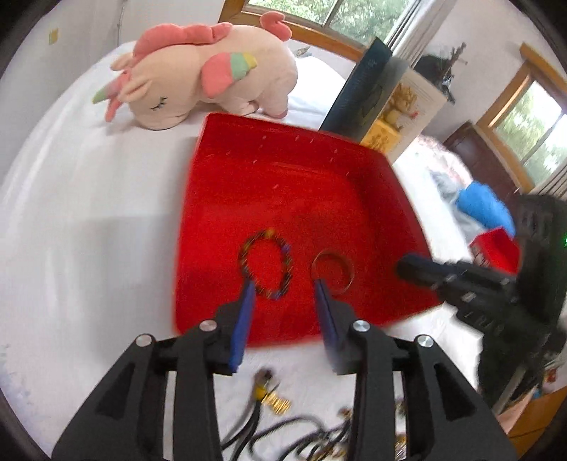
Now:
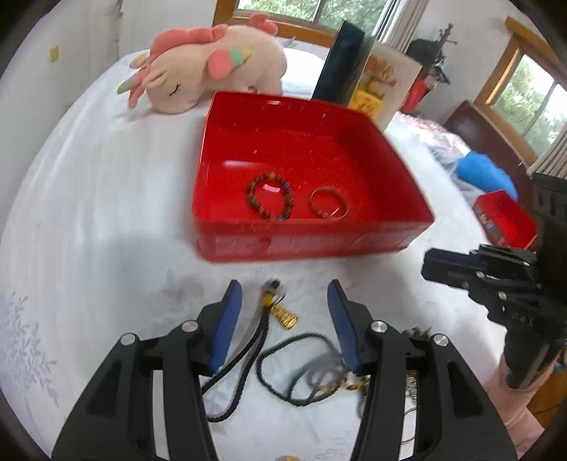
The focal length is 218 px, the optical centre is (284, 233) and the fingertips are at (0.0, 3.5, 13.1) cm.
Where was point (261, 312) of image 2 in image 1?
[254, 401]
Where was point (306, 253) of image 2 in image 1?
[303, 337]
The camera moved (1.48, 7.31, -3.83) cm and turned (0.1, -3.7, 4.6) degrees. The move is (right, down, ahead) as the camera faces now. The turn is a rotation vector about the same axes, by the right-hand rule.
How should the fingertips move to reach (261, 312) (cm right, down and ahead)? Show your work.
In image 1: (254, 401)
Lens distortion: too large to triangulate
Depth by eye ~ 18.1 cm
Right of the camera ~ -1.9 cm
Down from the camera ~ 6.9 cm
Offset = (right, down, depth) - fingertips = (-1.9, 6.9, 18.1) - (0.0, 3.5, 13.1) = (-1.9, 3.4, 5.0) cm
Between the fingers? no
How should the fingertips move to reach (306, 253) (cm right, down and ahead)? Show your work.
In image 1: (303, 337)
Lens distortion: too large to triangulate
Depth by eye ~ 20.3 cm
Right of the camera = (x - centre x) * depth / focal length = (306 - 284) * 20.3 / 218 = 2.0 cm
Down from the camera = (y - centre y) * depth / focal length = (253 - 233) * 20.3 / 218 = 1.9 cm
Offset = (right, down, depth) - fingertips = (2.0, 1.9, 20.3) - (0.0, 3.5, 13.1) = (2.0, -1.6, 7.2) cm
Between the fingers? no
